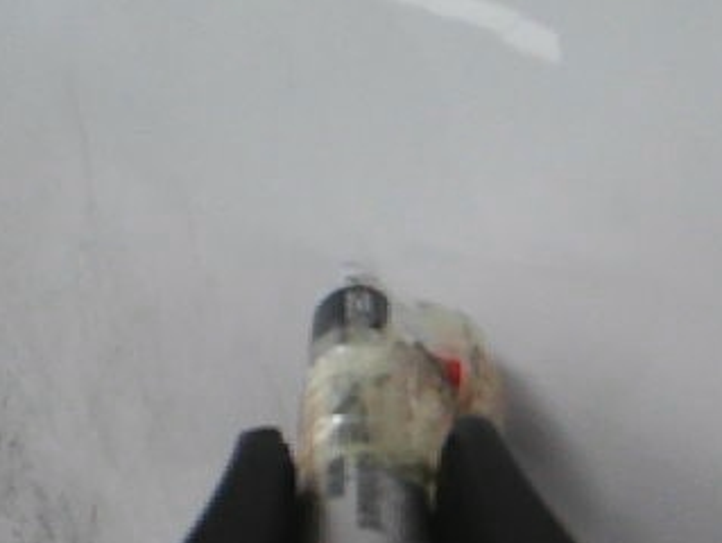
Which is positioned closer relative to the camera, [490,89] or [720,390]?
[720,390]

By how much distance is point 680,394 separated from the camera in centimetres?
17.4

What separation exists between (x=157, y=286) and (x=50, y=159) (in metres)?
0.047

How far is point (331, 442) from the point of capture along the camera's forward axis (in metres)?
0.107

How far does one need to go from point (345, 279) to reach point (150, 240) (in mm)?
55

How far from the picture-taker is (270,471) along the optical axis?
10.1 centimetres

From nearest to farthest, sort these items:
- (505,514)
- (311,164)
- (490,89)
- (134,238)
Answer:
(505,514)
(490,89)
(311,164)
(134,238)

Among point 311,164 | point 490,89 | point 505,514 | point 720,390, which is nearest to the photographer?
point 505,514

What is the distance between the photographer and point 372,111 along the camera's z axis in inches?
8.11

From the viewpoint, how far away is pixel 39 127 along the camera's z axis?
26.6 cm

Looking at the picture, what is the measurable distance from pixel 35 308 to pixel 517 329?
5.17 inches

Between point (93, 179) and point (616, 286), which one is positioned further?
point (93, 179)

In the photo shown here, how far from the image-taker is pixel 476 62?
0.192m

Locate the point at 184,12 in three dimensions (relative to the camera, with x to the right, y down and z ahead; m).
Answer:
(-0.038, -0.055, 0.234)

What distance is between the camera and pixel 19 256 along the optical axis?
0.272 metres

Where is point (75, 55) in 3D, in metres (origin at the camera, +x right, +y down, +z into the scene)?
(-0.067, -0.051, 0.257)

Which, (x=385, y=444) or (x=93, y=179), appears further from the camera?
(x=93, y=179)

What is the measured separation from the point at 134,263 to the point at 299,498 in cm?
15.7

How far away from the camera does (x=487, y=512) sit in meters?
0.092

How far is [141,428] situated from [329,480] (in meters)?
0.157

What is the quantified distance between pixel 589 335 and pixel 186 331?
9.4 cm

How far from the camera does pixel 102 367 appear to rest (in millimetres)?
256

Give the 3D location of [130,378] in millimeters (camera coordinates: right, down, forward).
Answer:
(-52, 24, 250)
